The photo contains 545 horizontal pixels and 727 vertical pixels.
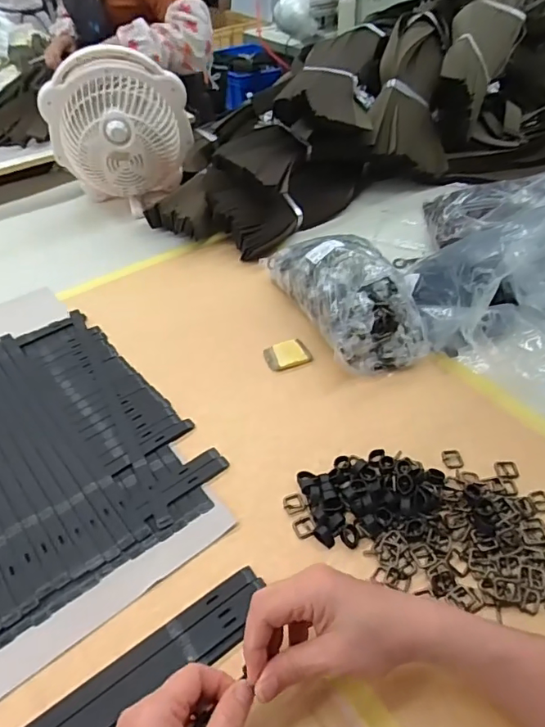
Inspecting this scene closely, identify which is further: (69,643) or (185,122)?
(185,122)

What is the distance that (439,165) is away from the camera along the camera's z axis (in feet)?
3.30

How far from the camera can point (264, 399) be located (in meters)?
0.62

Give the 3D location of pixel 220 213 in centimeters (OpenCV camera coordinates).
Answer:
(-8.9, -25.8, 84.3)

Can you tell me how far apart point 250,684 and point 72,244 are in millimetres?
816

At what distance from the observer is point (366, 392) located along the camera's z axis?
0.62 meters

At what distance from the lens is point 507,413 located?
0.58 metres

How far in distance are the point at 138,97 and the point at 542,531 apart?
88.8 cm

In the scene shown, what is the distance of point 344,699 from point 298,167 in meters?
0.85

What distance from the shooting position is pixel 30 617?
17.18 inches

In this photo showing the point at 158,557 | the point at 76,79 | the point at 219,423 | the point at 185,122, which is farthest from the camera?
the point at 185,122

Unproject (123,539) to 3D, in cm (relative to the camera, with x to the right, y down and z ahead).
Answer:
(-14.6, 17.2, 48.2)

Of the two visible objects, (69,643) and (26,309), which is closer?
(69,643)

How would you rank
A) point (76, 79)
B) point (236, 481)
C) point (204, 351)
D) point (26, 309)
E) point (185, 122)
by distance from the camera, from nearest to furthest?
point (236, 481), point (204, 351), point (26, 309), point (76, 79), point (185, 122)

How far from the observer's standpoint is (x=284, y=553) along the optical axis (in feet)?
1.55

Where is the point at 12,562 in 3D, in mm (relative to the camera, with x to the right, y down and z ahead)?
(-247, 190, 467)

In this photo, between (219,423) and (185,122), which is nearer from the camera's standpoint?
(219,423)

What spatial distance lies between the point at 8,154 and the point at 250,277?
66.4cm

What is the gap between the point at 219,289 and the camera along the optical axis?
2.606 feet

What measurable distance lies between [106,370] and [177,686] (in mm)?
427

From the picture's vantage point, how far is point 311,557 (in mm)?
469

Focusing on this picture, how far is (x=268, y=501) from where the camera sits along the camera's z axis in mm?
513

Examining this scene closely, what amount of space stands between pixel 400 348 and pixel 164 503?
343mm
